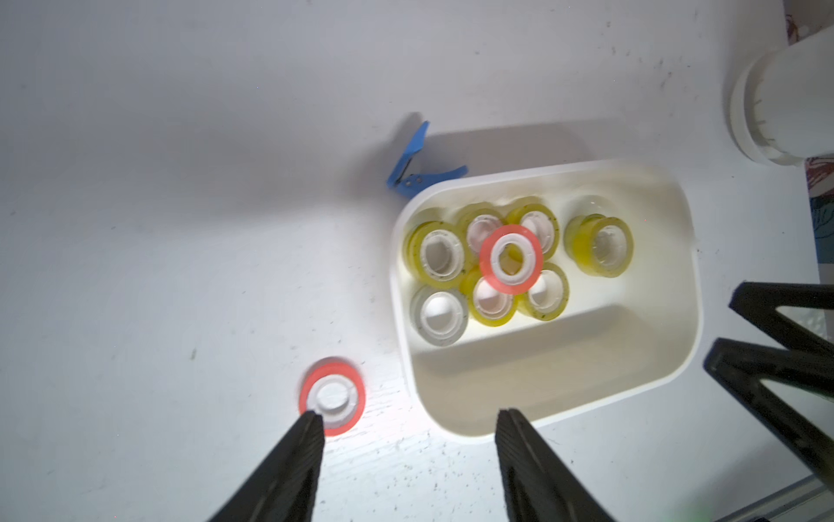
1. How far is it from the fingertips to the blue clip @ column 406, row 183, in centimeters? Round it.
approx. 17 cm
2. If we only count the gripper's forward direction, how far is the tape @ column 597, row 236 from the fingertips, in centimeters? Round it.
approx. 18 cm
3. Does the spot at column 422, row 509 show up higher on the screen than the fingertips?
no
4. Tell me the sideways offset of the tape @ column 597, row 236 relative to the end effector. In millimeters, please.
167 mm to the right
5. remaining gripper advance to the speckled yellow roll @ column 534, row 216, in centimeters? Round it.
approx. 18 cm
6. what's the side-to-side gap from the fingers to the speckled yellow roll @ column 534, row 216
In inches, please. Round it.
4 in to the right
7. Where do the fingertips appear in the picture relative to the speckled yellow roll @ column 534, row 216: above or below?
below
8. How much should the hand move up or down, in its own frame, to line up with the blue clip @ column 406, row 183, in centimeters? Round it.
3 cm up
